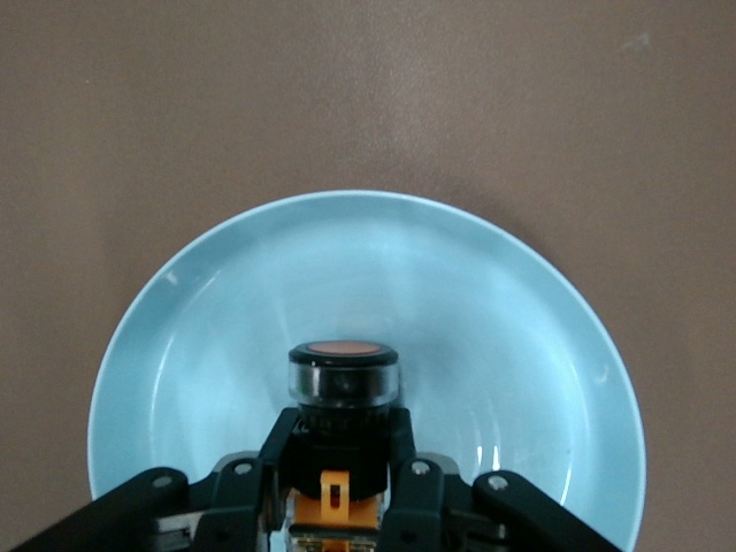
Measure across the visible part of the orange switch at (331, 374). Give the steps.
True size ≈ 3.4 cm
Opposite edges: (289, 374), (399, 374)
Size in the image = 399 - 289 = 110 px
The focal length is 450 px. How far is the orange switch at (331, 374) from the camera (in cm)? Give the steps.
Distance from the camera = focal length × true size / size in the image = 450 × 3.4 / 110 = 13.9 cm
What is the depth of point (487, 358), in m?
0.156
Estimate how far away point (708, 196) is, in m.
0.152
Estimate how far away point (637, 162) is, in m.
0.152
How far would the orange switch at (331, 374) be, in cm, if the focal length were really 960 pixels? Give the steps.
Distance from the camera = focal length × true size / size in the image = 960 × 3.4 / 110 = 29.7 cm
